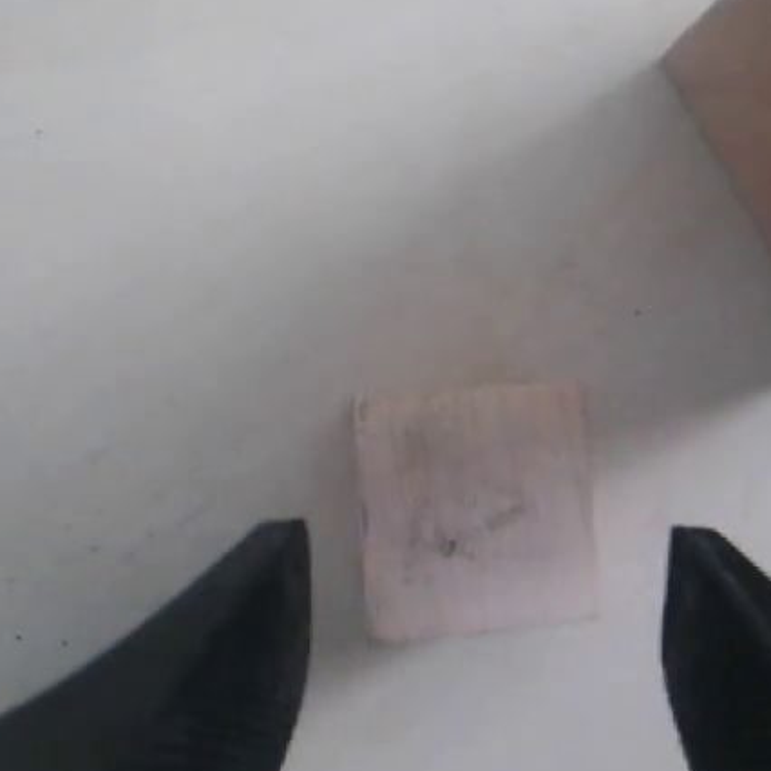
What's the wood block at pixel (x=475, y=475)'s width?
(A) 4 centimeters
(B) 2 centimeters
A
